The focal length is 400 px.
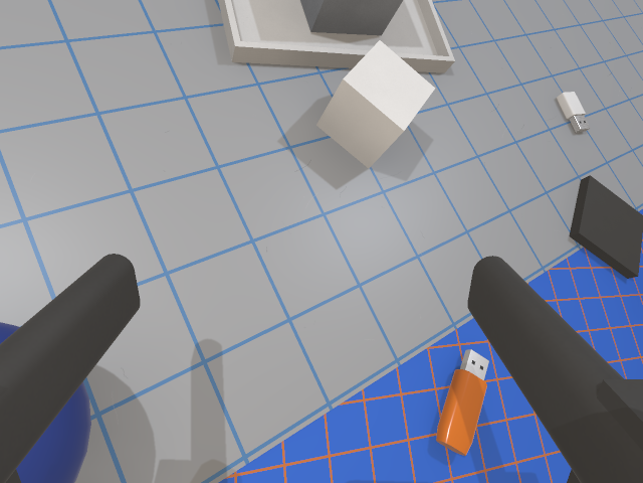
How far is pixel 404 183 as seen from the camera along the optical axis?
23.1cm

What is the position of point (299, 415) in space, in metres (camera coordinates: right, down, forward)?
(-0.009, 0.074, 0.171)

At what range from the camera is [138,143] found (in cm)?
18.4

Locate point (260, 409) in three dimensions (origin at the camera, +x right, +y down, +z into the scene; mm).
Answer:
(-25, 70, 166)

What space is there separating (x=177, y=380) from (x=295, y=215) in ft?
0.30

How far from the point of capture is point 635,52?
0.38m

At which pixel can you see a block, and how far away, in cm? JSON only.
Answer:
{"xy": [375, 104], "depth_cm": 19.1}

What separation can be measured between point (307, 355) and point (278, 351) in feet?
0.04

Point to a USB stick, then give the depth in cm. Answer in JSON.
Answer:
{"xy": [463, 404], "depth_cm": 18.9}

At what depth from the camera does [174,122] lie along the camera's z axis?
0.19 m

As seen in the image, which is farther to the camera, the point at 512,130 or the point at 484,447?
the point at 512,130

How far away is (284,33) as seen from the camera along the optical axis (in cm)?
23.2

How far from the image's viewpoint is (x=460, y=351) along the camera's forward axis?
8.23 inches

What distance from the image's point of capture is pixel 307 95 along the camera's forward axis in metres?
0.23

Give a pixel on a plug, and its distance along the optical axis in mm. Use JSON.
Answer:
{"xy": [573, 111], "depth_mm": 302}

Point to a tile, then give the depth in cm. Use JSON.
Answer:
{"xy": [608, 227], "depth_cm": 27.2}

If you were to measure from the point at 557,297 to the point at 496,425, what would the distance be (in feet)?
0.30

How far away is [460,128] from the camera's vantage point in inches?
10.35

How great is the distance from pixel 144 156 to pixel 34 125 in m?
0.04

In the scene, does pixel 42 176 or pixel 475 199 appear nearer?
pixel 42 176

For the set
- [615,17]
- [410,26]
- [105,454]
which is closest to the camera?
[105,454]
